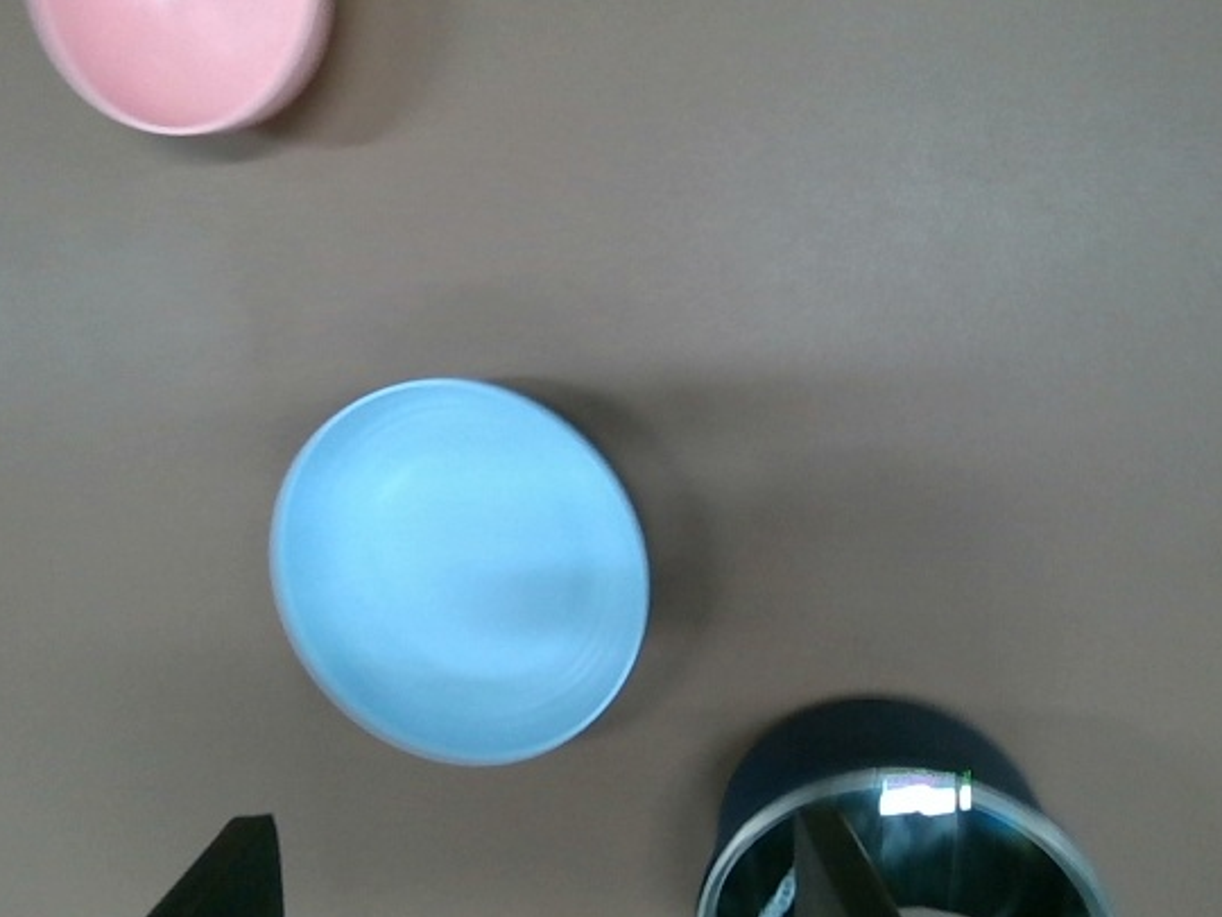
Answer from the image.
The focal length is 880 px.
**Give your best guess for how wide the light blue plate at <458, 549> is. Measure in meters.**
Something like 0.197 m.

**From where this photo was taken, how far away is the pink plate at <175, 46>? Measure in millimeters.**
Somewhere near 419 mm.

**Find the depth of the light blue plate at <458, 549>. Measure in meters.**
I'd estimate 0.461 m.

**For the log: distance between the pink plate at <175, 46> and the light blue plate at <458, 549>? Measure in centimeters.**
Around 28.1 cm, point to point.

